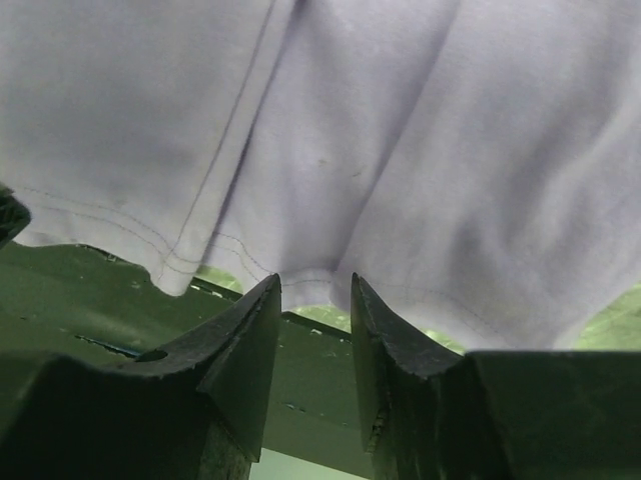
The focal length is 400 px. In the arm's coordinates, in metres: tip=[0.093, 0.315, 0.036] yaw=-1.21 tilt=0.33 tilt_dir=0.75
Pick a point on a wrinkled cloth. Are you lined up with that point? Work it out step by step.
Wrinkled cloth: pixel (442, 150)
Spot straight below the gripper: (322, 255)
Offset right in the image: about 0.042 m
Offset up in the image: about 0.048 m
Image right, in the arm's axes = (cos(yaw), sin(yaw)) = (cos(-1.21), sin(-1.21)) = (0.353, -0.936)
Image up, in the arm's axes = (-sin(yaw), cos(yaw)) = (0.936, 0.353)
Move = offset right * image right + offset up * image up = 0.042 * (0.353, -0.936) + 0.048 * (0.936, 0.353) = (0.060, -0.022) m
New position = tip + move = (0.093, 0.315) + (0.060, -0.022) = (0.153, 0.293) m
Distance to move = sqrt(0.060^2 + (-0.022)^2) = 0.064 m
Lined up (within 0.02 m)? 0.064 >= 0.02, so no
